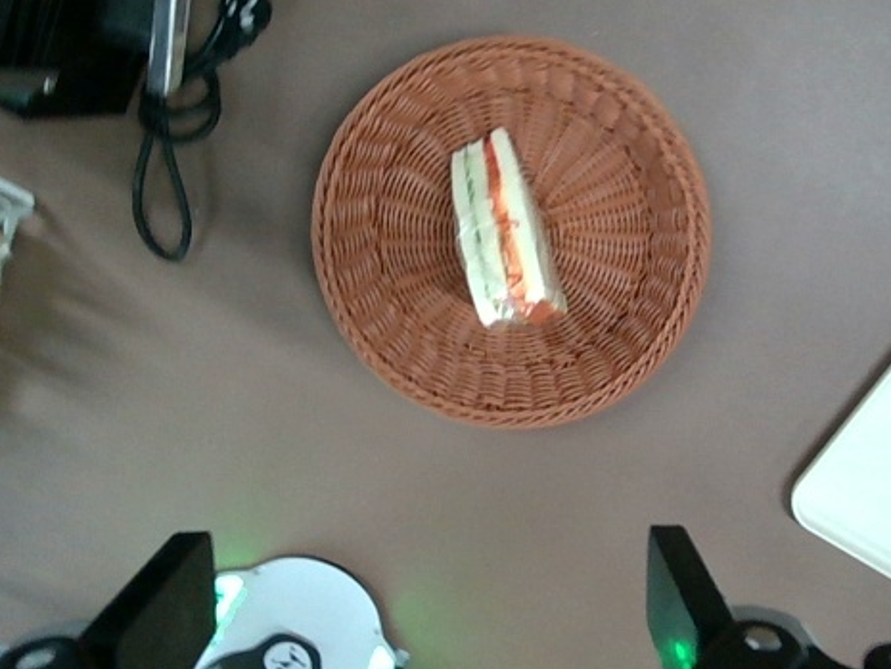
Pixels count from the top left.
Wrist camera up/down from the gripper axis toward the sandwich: Up
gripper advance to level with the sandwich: 355 millimeters
